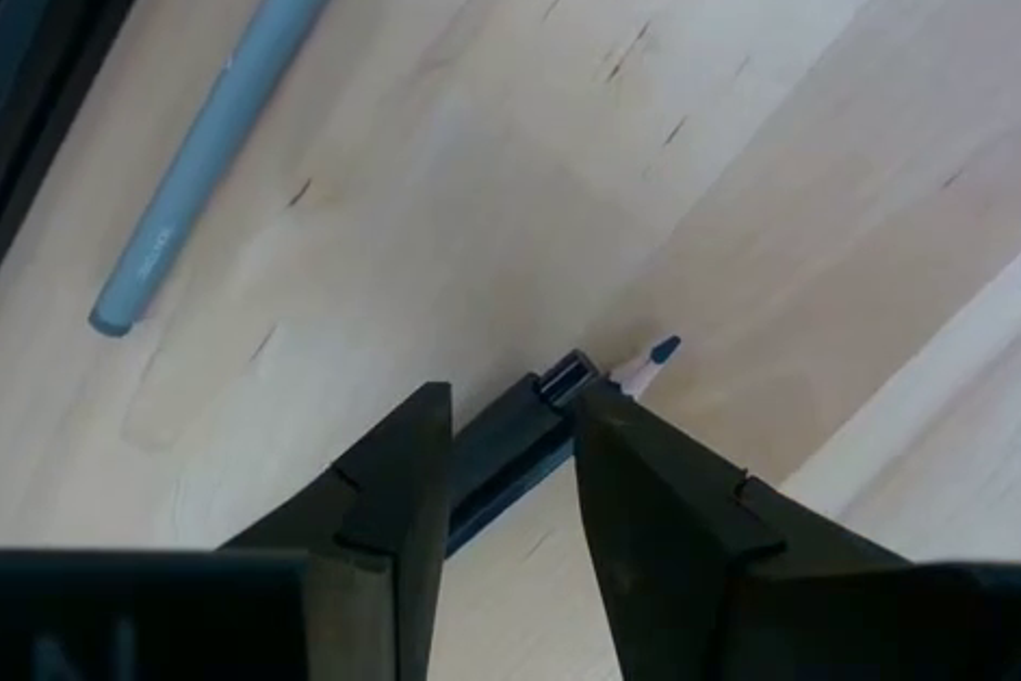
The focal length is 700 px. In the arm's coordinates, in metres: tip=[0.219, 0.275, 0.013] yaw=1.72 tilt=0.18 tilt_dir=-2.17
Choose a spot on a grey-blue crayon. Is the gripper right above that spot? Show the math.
Grey-blue crayon: pixel (222, 118)
Spot straight below the gripper: (522, 376)
Gap right in the image: about -0.051 m
Gap up in the image: about 0.047 m
Image right, in the arm's axes = (cos(yaw), sin(yaw)) = (cos(1.72), sin(1.72)) = (-0.149, 0.989)
Image up, in the arm's axes = (-sin(yaw), cos(yaw)) = (-0.989, -0.149)
Move = gap right * image right + gap up * image up = -0.051 * (-0.149, 0.989) + 0.047 * (-0.989, -0.149) = (-0.039, -0.057) m
Goal = tip + move = (0.219, 0.275) + (-0.039, -0.057) = (0.180, 0.218) m
Distance to move = sqrt((-0.039)^2 + (-0.057)^2) = 0.069 m
Lined up (within 0.02 m)? 0.069 >= 0.02, so no
